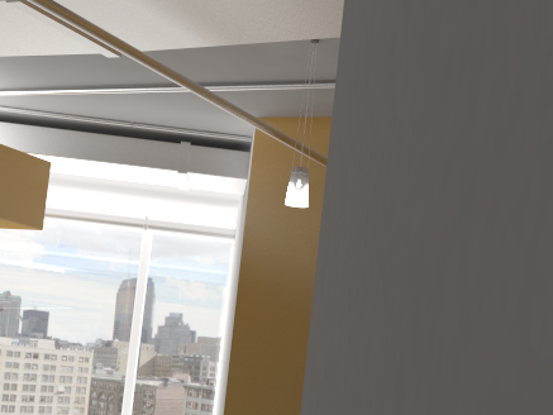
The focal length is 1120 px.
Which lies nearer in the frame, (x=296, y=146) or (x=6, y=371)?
(x=296, y=146)

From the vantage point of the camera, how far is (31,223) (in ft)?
37.0

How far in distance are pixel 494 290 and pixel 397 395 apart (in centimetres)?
41

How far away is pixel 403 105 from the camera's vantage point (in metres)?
1.53

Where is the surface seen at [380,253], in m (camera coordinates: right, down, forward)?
(0.14, 0.06, 1.57)

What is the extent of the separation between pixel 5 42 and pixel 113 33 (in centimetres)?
90

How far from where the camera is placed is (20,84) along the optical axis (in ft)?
34.8

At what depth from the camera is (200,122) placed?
11318mm

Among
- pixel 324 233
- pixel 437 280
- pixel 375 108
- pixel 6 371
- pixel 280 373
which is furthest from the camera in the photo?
pixel 6 371

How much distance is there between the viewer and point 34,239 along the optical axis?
18600mm

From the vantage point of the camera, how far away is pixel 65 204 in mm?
18015

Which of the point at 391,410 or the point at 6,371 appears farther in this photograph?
the point at 6,371

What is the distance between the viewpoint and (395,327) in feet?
4.46

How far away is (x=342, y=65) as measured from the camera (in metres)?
2.50

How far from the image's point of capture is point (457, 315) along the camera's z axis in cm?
103

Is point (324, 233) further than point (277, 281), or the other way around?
point (277, 281)

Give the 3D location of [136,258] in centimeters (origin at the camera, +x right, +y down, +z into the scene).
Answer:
(-233, 85, 1865)

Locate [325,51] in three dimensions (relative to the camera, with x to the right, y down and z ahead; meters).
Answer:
(0.37, -1.17, 8.57)

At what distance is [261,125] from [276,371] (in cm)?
307

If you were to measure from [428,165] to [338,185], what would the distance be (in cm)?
99

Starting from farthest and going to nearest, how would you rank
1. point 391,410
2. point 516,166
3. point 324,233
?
point 324,233
point 391,410
point 516,166

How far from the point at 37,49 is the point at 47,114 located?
13.3ft

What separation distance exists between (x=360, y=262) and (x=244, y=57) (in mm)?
7312
